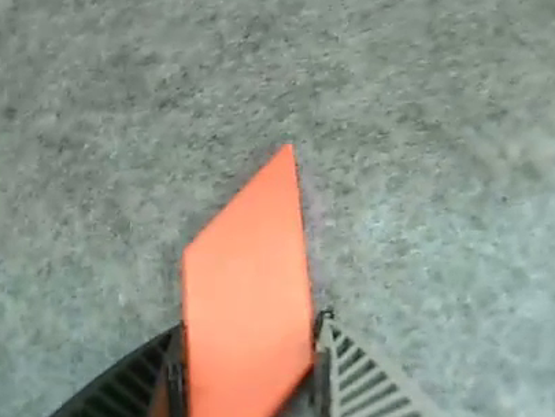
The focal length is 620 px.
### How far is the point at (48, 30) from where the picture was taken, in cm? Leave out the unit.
15.2

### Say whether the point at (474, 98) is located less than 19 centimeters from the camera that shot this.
yes

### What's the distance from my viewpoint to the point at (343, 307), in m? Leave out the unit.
0.120

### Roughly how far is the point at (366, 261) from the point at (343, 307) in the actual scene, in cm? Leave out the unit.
1.1

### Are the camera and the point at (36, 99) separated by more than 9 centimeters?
yes

